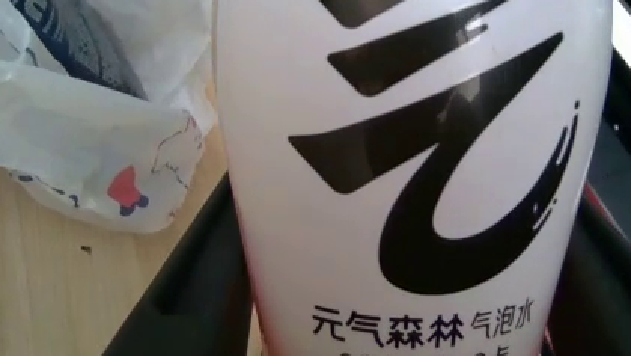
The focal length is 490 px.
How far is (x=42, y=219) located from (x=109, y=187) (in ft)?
0.09

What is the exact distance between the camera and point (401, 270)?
7.3 centimetres

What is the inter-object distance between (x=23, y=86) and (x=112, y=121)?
0.05m

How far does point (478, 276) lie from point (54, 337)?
0.579 feet

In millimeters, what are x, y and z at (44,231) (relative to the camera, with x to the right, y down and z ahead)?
(-113, 23, 216)

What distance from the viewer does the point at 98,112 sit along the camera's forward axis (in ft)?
0.64

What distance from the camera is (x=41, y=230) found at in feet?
0.70

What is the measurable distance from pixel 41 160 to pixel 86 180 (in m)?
0.03

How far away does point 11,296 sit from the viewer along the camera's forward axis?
18.4 centimetres

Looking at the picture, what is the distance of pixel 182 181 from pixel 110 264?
3.07 inches

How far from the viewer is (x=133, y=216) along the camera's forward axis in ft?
0.83

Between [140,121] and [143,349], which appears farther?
[140,121]

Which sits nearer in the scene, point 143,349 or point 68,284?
point 143,349

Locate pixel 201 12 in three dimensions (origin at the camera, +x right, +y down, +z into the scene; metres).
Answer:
(-0.083, -0.121, 0.372)

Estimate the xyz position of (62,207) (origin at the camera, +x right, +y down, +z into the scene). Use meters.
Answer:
(-0.102, 0.012, 0.209)

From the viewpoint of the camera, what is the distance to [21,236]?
0.666 ft

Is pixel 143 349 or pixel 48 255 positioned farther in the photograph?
pixel 48 255

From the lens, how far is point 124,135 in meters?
0.22

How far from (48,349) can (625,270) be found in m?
0.19

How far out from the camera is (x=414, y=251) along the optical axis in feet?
0.23

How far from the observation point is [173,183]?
0.983 feet
